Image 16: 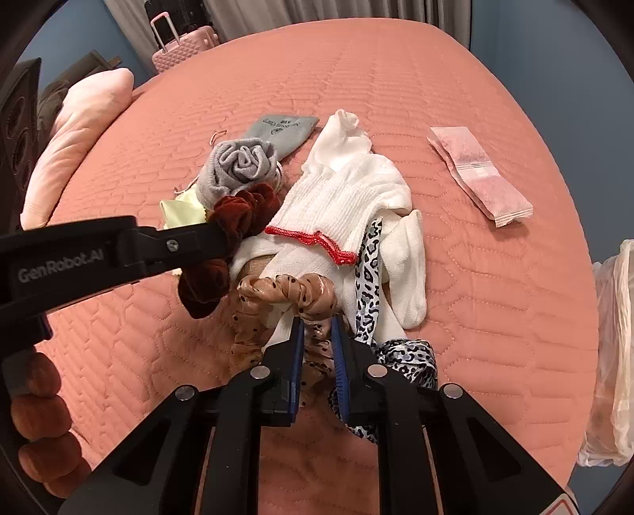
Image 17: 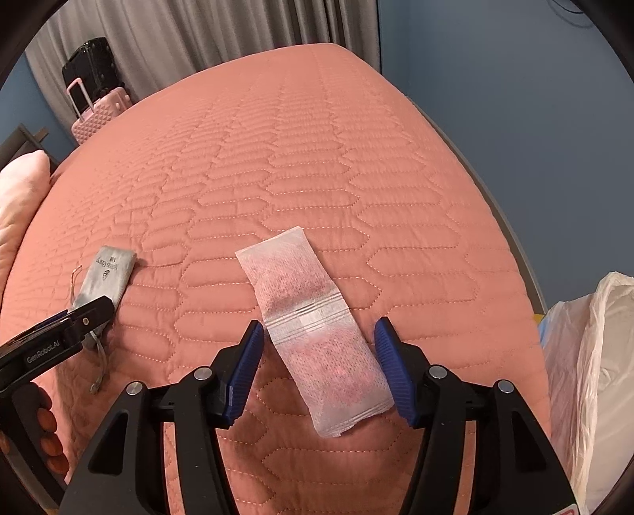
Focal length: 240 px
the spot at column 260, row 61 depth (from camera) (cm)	51.6
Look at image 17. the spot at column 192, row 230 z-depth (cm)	16.3
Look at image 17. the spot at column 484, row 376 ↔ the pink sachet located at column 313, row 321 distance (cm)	9.1
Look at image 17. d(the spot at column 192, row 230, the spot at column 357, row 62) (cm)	49.3
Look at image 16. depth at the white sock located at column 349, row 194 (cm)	13.5
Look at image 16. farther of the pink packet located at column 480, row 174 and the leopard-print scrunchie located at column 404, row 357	pink packet
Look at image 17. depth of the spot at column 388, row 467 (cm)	7.8
